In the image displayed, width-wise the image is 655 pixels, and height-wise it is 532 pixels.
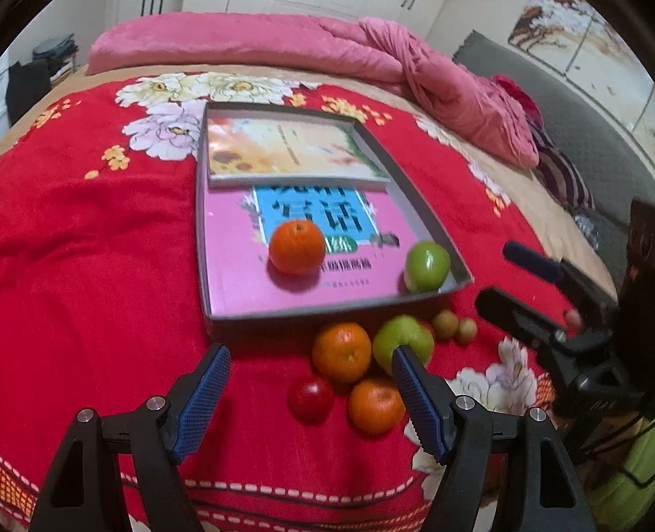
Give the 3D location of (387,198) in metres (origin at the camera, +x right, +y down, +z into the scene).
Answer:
(0.072, -0.081, 0.309)

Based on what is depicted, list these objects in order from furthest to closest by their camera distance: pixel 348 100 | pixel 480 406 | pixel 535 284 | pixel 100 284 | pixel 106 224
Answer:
pixel 348 100 > pixel 535 284 > pixel 106 224 > pixel 100 284 > pixel 480 406

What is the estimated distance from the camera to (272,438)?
0.13 meters

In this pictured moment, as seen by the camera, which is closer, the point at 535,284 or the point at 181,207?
the point at 181,207

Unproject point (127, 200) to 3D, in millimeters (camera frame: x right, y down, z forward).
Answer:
(-175, -61, 184)

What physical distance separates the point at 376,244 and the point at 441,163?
270 mm

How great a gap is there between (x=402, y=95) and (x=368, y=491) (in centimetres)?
91.8

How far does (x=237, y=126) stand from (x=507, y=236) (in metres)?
0.43

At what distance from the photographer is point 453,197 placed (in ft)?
1.20

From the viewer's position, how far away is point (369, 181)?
0.972 feet

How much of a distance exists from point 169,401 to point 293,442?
98 mm

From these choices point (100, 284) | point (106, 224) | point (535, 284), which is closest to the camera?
point (100, 284)

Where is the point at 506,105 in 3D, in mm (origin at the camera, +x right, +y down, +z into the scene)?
(802, -719, 838)

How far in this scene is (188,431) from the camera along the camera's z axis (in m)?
0.06

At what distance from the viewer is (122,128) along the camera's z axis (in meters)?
0.23

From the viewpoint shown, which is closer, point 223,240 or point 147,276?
point 147,276

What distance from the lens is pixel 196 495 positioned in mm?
96

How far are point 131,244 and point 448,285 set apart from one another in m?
0.28

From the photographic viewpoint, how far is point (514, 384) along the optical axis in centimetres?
20.8

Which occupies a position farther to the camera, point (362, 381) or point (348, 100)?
point (348, 100)

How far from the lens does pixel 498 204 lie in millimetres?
407

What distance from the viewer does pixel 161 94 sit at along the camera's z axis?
0.29m

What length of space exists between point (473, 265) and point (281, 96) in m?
0.39
